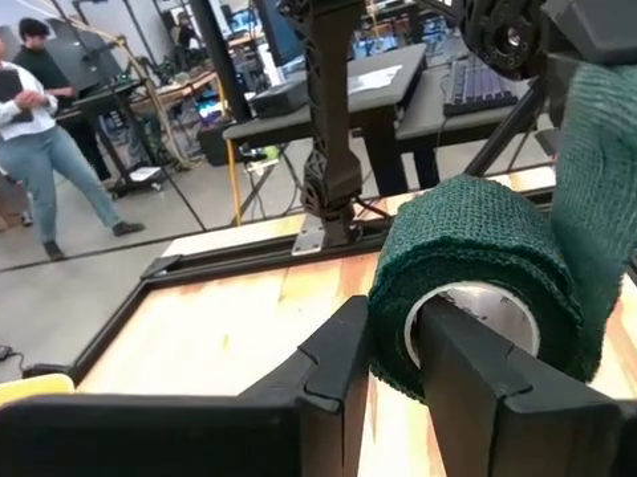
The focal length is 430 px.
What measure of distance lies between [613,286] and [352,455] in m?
0.073

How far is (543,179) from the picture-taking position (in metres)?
0.696

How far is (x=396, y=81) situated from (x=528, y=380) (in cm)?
105.1

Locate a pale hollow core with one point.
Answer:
[485,322]

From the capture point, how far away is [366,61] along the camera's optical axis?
1.350 m

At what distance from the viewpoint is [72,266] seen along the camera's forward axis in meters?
3.349

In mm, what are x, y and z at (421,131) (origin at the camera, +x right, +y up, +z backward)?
(229, 236, -939)

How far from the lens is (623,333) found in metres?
0.406

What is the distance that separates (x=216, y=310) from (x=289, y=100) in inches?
22.66

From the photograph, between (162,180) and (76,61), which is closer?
(76,61)

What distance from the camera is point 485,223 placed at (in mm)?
97

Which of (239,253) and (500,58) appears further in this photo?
(239,253)

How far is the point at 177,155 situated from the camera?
468.2 centimetres

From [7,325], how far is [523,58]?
336.0cm

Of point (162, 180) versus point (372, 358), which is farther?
point (162, 180)

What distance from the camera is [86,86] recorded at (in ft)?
13.234

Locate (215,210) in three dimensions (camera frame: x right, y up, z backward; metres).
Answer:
(-0.809, 0.225, -3.506)

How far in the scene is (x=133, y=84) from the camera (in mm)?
4172
